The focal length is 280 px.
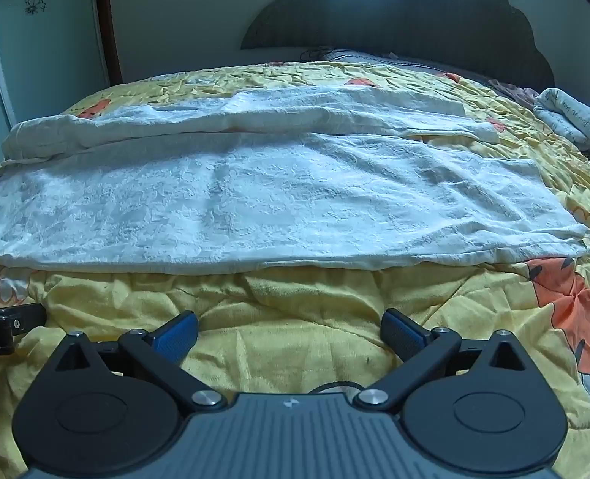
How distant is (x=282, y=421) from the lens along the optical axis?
4.9cm

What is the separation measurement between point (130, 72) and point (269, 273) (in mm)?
1660

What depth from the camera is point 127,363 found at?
76mm

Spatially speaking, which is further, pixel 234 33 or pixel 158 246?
pixel 234 33

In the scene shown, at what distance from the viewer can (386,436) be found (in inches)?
1.67

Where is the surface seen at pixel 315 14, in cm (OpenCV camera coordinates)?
(10.2, -108.1, 104.5)

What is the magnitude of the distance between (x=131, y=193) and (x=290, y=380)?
204 mm

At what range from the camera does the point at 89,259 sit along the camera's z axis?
0.160 m

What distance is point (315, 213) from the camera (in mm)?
199

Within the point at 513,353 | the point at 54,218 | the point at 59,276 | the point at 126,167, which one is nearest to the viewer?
the point at 513,353

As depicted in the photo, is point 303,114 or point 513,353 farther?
point 303,114

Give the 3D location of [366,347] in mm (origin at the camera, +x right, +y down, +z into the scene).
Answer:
(35, 53, 130)

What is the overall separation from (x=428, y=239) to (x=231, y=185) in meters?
0.153

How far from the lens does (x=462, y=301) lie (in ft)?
0.474

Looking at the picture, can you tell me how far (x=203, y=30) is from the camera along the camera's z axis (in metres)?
1.089

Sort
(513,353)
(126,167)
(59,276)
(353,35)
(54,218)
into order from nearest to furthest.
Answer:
(513,353) < (59,276) < (54,218) < (126,167) < (353,35)

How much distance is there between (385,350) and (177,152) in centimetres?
25.5

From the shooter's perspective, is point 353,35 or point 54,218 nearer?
point 54,218

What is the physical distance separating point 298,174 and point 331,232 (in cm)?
7.2

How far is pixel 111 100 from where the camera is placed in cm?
50.1

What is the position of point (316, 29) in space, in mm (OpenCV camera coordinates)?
(106, -1019, 1096)

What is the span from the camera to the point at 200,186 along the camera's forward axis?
0.729 ft

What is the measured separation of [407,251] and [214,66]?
1481 mm
